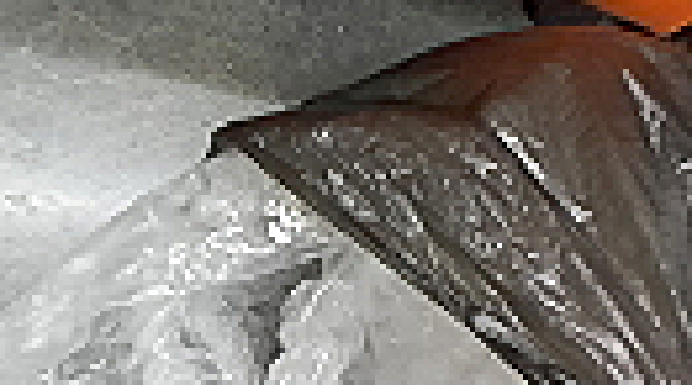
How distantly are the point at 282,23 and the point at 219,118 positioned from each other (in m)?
0.107

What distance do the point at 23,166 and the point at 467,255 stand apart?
28.6cm

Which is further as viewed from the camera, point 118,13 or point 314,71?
point 314,71

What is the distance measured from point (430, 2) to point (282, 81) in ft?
0.671

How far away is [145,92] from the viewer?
34.8cm

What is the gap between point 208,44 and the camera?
1.238ft

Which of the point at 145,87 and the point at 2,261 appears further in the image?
the point at 145,87

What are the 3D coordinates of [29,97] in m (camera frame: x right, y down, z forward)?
(-0.199, -0.060, 0.317)

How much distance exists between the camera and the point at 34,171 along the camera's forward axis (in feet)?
1.010

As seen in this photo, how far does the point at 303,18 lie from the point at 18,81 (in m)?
0.215

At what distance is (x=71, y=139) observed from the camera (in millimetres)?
321

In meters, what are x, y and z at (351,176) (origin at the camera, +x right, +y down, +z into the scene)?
(0.002, -0.005, 0.147)

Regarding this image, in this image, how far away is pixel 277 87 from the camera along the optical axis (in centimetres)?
39.2

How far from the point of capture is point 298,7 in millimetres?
422

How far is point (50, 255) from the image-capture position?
0.300 metres

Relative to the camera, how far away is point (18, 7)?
12.92 inches

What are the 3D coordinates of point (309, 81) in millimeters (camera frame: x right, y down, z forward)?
(-30, -93, 406)

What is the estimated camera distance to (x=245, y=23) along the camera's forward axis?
396 mm

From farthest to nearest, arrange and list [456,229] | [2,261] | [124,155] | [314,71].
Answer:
1. [314,71]
2. [124,155]
3. [2,261]
4. [456,229]

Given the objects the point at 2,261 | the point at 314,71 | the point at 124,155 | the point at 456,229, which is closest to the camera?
the point at 456,229

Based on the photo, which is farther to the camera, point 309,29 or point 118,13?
point 309,29

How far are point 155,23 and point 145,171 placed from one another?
4.50 inches
